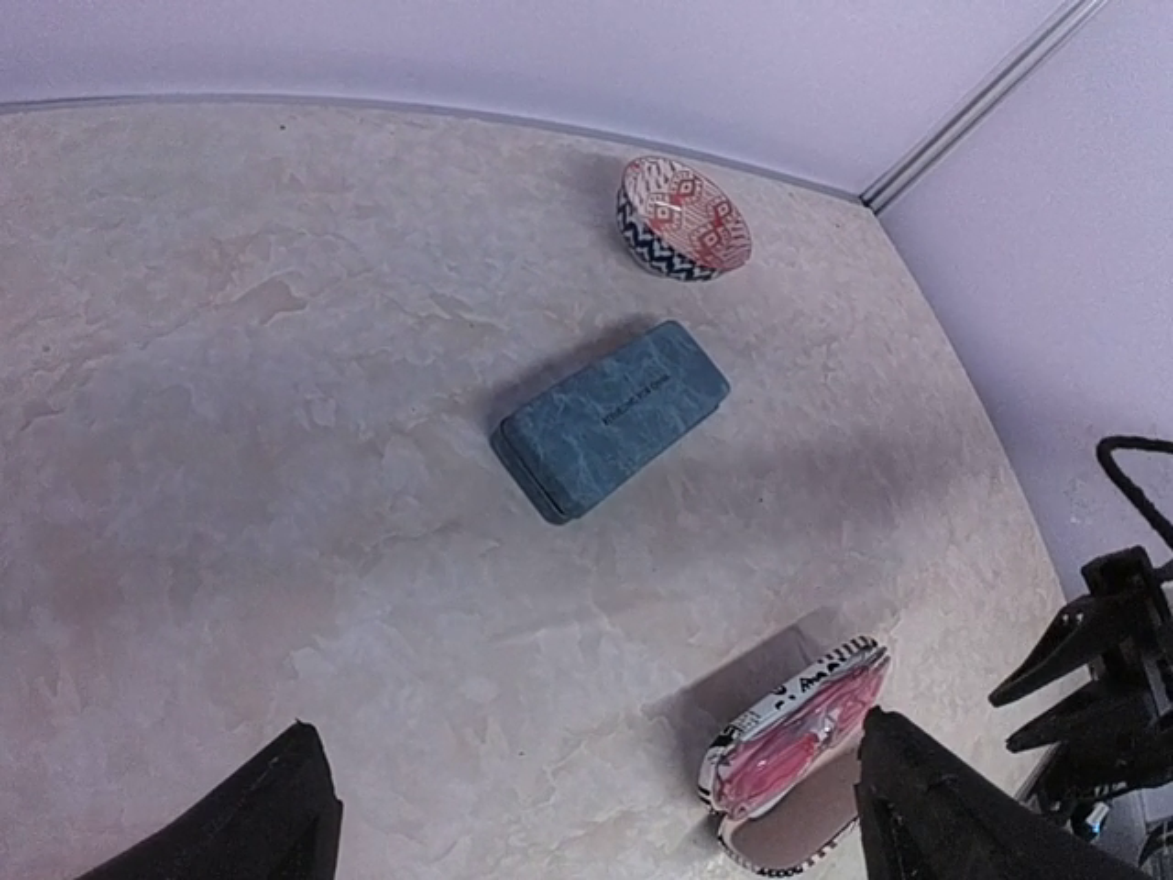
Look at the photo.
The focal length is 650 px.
- Is the breadth of the patterned case @ <583, 435> smaller than 10 centimeters?
A. Yes
B. No
- A
- Compute the norm of the vector from the small patterned bowl @ <706, 224> to the patterned case @ <583, 435>.
A. 26.4 centimeters
B. 52.2 centimeters
- A
- camera to the patterned case @ <583, 435> distance pls
A. 35.4 centimeters
B. 148.0 centimeters
C. 302.7 centimeters
D. 72.3 centimeters
- A
